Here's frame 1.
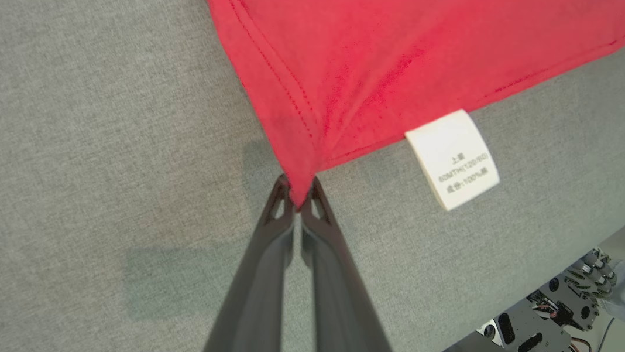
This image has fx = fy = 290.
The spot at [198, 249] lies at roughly 17.3 cm from the camera.
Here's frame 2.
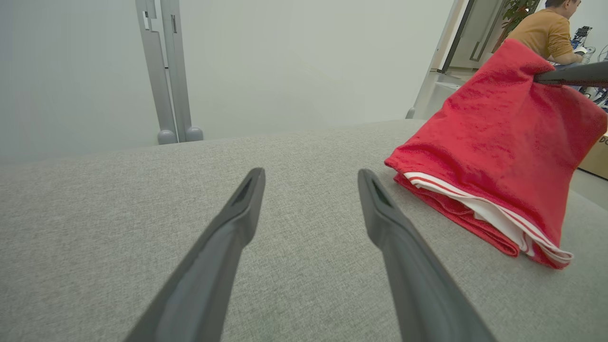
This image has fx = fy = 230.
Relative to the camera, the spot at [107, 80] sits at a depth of 48.4 cm.
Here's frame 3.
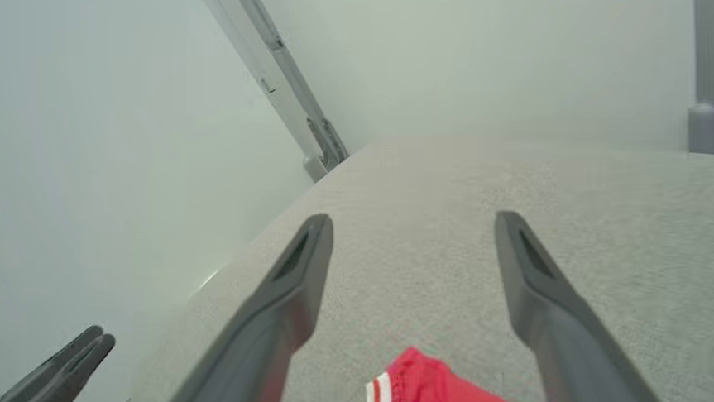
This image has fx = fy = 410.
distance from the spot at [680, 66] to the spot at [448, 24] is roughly 42.4 cm
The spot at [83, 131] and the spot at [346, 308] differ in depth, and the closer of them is the spot at [346, 308].
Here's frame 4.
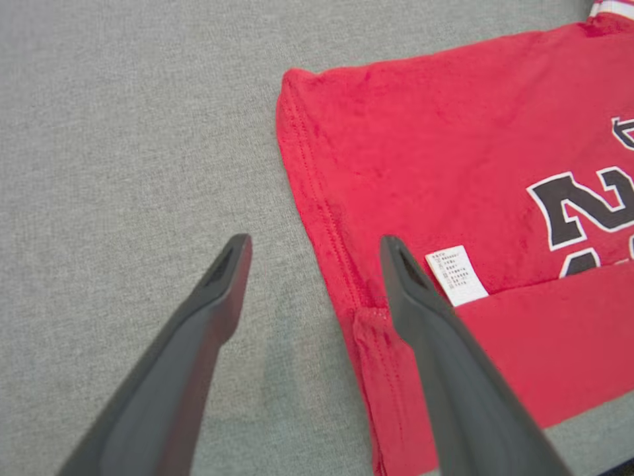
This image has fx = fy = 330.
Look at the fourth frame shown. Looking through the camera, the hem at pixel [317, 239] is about 19.0 cm away.
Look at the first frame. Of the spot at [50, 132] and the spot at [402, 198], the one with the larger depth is the spot at [402, 198].
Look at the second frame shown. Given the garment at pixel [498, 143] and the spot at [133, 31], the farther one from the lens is the spot at [133, 31].
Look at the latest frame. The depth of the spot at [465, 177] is 20.4 cm.
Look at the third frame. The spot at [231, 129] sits 96.9 cm from the camera.
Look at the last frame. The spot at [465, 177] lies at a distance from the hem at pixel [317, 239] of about 10.2 cm.
